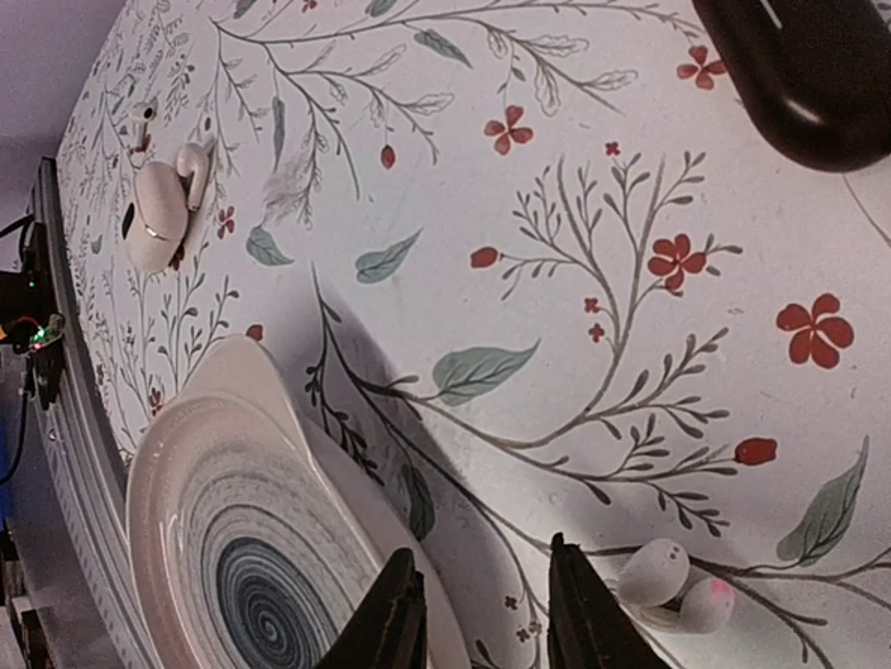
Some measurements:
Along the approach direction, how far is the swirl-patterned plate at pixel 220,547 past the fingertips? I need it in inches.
2.0 in or so.
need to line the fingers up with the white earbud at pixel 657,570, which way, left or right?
Pretty sure it's right.
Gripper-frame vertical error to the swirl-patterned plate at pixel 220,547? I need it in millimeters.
Go 73 mm down.
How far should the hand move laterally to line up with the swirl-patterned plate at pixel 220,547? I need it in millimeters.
Around 104 mm to the left.
